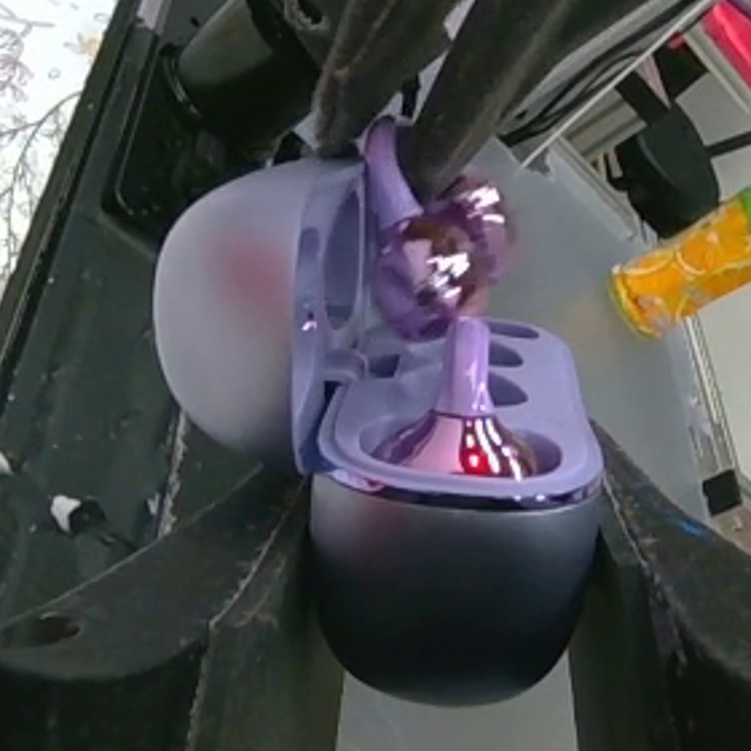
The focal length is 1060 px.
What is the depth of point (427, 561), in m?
0.090
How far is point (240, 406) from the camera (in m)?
0.090
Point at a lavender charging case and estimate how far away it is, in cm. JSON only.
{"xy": [449, 578], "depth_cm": 9.0}
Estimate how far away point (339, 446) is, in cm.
9.5
